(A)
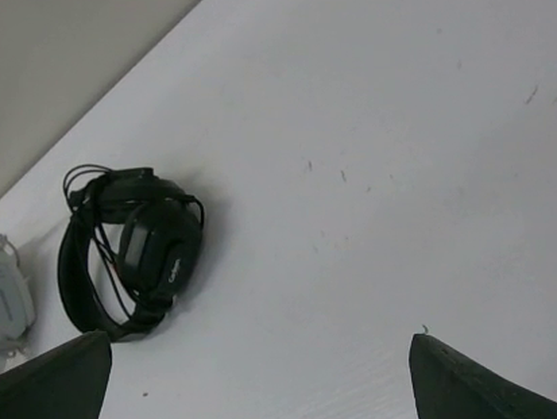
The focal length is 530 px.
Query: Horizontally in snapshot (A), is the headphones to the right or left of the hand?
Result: left
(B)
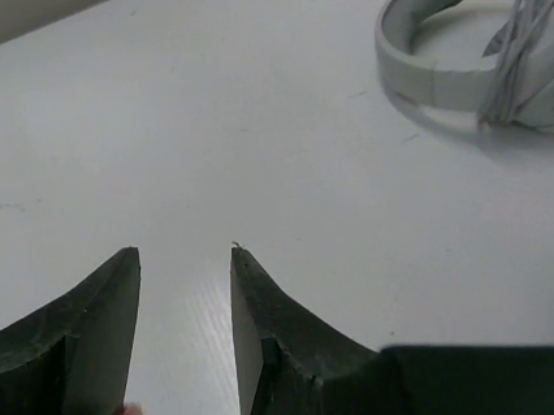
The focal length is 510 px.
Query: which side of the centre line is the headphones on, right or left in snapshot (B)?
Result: right
